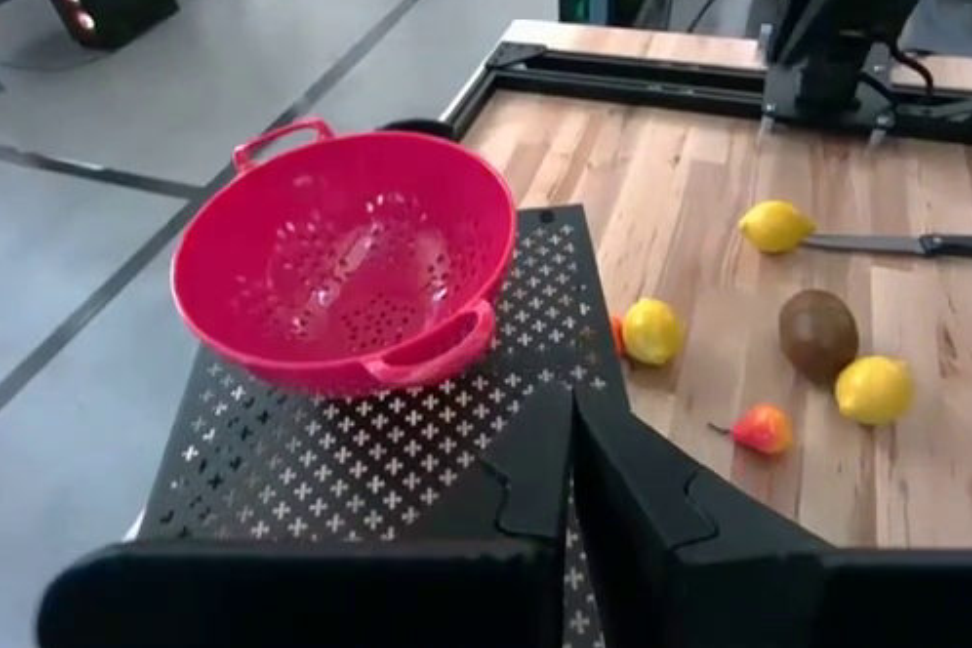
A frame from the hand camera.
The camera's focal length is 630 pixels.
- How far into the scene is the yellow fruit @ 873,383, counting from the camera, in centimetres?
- The camera is 41 centimetres from the yellow fruit @ 873,383.
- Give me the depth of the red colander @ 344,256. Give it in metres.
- It's 0.34 metres away.
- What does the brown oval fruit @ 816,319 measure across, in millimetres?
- 60 millimetres wide.
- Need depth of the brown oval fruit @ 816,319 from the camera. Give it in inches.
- I'd say 17 inches.
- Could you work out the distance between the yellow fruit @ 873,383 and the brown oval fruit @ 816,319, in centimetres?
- 6 centimetres or so.
